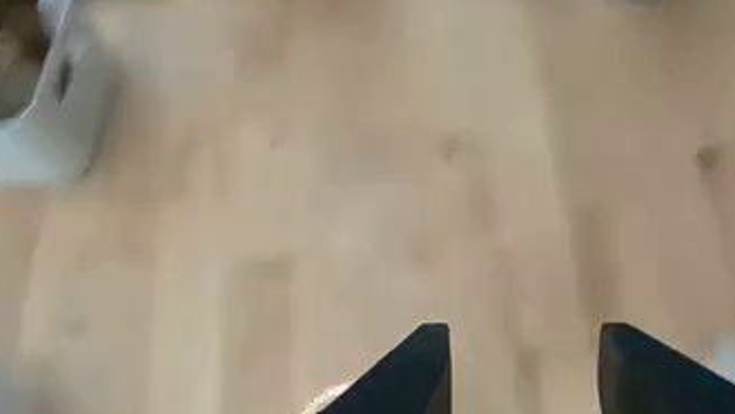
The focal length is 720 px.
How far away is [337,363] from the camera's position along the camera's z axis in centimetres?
45.3

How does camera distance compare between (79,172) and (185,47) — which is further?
(185,47)

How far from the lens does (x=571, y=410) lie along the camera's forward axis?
407mm

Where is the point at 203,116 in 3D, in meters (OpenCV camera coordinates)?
(-0.123, -0.068, 0.574)

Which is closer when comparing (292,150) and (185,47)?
(292,150)

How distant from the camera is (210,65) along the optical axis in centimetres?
60.0

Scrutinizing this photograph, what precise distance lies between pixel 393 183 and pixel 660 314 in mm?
200

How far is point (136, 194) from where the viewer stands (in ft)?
1.81

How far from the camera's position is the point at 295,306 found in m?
0.48

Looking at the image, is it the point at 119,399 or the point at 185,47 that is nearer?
the point at 119,399

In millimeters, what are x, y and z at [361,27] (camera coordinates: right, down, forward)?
(-3, -143, 588)

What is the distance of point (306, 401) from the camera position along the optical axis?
0.45 m

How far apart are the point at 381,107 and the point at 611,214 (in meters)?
0.19

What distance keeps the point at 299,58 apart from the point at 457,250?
0.702 ft

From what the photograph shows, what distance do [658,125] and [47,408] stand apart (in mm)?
447

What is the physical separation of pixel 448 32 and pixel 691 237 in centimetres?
24.6

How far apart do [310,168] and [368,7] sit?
0.508ft

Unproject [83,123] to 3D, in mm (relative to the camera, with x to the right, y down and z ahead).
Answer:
(-203, -60, 552)

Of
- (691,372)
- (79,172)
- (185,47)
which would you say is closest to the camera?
(691,372)

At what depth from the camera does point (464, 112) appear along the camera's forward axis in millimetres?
528

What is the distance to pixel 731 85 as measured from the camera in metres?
0.49

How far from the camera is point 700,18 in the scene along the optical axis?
526mm

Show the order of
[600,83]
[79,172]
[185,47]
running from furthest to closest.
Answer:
[185,47], [79,172], [600,83]
